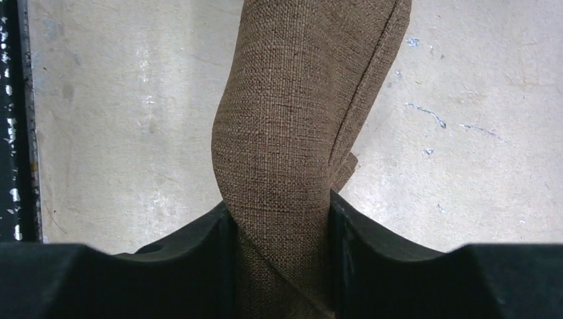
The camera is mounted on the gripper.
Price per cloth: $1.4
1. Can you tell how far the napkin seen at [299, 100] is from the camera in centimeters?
10.5 cm
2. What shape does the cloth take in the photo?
It is a long, folded strip that bends slightly and narrows where the gripper pinches it.
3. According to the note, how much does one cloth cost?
$1.4 per cloth
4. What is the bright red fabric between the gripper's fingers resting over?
The fabric is brown, not red; it's over a pale, scuffed surface.
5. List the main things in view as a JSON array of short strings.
["folded cloth", "gripper fingers", "scuffed surface", "dark strip at the left edge"]
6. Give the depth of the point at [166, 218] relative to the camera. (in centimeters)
16.6 cm
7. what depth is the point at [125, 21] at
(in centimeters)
16.5 cm
